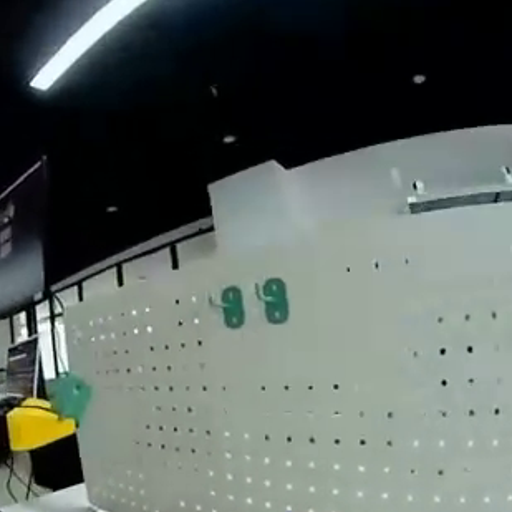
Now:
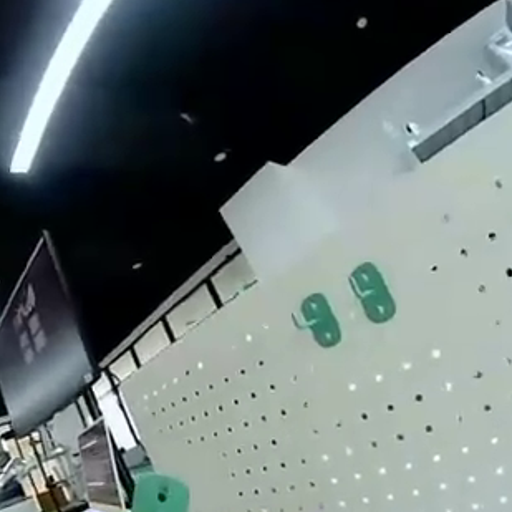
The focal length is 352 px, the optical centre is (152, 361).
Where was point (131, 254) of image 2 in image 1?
[111, 197]
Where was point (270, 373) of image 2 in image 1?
[184, 334]
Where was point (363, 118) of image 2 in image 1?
[379, 158]
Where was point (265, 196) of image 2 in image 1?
[256, 189]
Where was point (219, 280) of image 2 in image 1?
[183, 248]
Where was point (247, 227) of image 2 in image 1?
[226, 210]
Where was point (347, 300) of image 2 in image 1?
[254, 299]
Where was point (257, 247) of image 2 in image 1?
[229, 231]
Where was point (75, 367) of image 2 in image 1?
[28, 284]
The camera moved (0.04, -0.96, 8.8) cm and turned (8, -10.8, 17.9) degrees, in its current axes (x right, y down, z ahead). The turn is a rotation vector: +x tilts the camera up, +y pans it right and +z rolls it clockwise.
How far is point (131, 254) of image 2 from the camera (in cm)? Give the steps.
In image 1: (111, 197)
Lens distortion: too large to triangulate
Depth by eye: about 345.0 cm
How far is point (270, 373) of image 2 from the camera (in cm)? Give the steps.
In image 1: (184, 334)
Lens distortion: too large to triangulate
Depth by eye: about 31.2 cm
